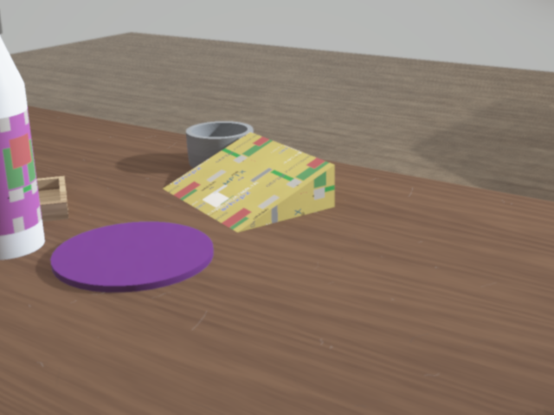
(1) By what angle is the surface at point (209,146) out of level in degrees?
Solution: approximately 89°
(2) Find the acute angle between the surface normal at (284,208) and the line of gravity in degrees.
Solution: approximately 90°
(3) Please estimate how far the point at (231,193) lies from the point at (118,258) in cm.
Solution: approximately 11.2 cm
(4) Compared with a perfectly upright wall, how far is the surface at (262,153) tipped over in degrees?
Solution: approximately 69°
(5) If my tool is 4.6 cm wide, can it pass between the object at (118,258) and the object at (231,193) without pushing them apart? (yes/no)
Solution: no
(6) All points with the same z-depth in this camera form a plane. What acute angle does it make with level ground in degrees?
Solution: approximately 70°
